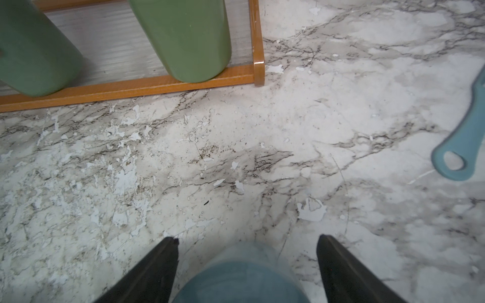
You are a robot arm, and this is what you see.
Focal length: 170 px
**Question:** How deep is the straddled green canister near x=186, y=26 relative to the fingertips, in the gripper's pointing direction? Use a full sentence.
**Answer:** Along the tool axis, the straddled green canister near x=186, y=26 sits beyond the tool tip by 3.7 in.

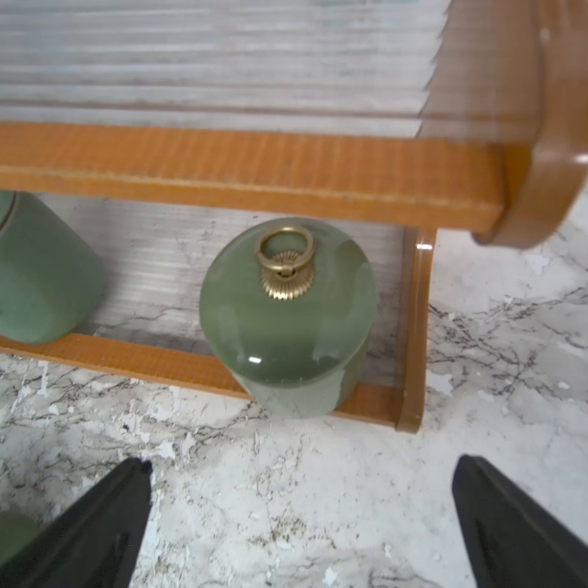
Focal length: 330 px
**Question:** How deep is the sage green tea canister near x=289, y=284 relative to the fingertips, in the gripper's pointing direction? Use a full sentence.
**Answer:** Along the tool axis, the sage green tea canister near x=289, y=284 sits beyond the tool tip by 2.1 in.

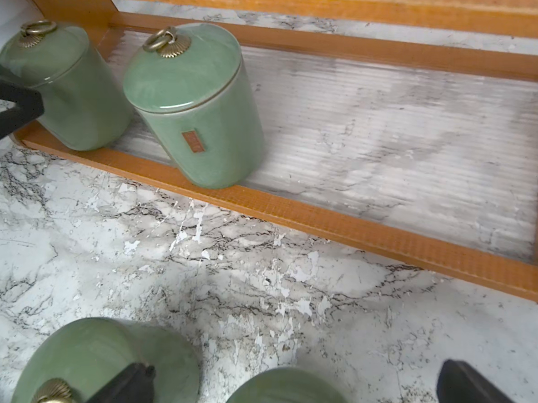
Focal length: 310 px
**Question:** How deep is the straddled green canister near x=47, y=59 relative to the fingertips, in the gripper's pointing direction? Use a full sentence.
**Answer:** Along the tool axis, the straddled green canister near x=47, y=59 sits beyond the tool tip by 7.1 in.

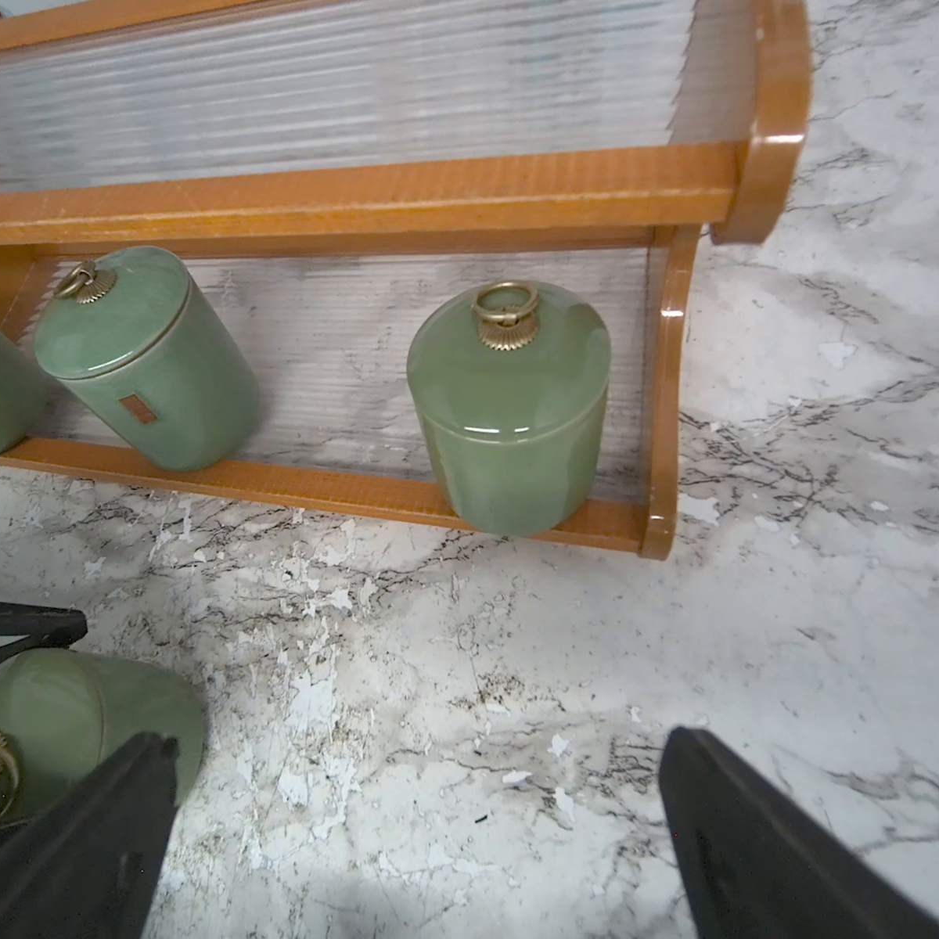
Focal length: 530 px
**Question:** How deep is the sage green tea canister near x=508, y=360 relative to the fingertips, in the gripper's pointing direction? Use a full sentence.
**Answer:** Along the tool axis, the sage green tea canister near x=508, y=360 sits beyond the tool tip by 4.7 in.

